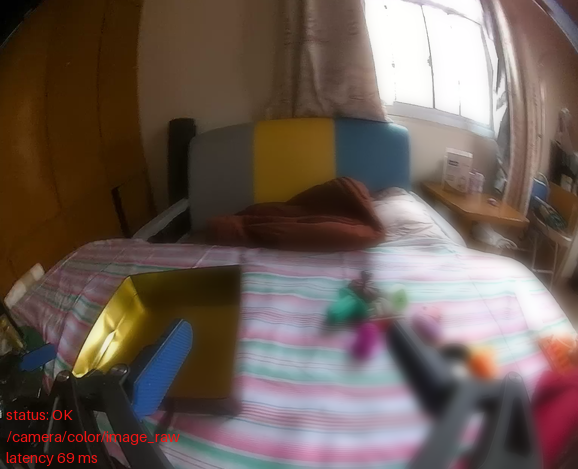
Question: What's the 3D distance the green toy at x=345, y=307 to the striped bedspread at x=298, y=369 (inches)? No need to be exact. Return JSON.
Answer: {"result_in": 5}

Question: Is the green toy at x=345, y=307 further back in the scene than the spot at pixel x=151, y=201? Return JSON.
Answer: {"result": false}

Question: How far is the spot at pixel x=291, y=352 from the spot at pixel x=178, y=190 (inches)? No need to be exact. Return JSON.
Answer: {"result_in": 48}

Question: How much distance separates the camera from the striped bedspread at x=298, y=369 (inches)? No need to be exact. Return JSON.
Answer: {"result_in": 11}

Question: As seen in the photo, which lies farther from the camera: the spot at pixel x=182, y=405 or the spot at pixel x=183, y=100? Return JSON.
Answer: {"result": "spot at pixel x=183, y=100"}

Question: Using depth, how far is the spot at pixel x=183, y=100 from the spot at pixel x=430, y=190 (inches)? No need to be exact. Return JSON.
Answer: {"result_in": 61}

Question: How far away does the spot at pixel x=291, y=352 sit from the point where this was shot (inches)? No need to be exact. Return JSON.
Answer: {"result_in": 12}

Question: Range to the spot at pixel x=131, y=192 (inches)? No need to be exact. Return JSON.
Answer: {"result_in": 49}

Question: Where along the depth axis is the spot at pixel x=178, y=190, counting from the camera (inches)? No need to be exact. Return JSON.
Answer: {"result_in": 49}

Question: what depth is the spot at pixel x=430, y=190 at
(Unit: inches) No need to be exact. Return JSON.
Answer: {"result_in": 43}

